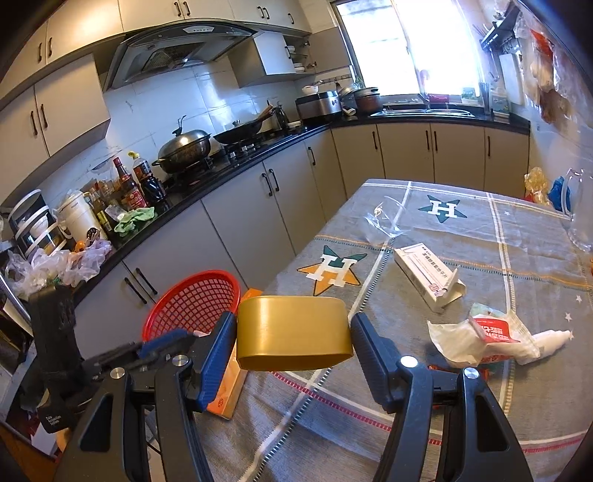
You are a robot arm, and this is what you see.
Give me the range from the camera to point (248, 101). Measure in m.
1.49 metres
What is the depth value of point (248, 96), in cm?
148 centimetres
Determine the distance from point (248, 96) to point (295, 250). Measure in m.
1.31 metres
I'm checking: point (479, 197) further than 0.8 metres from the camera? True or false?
false
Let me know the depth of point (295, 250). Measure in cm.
140 centimetres
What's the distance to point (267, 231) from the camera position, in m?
1.17 metres
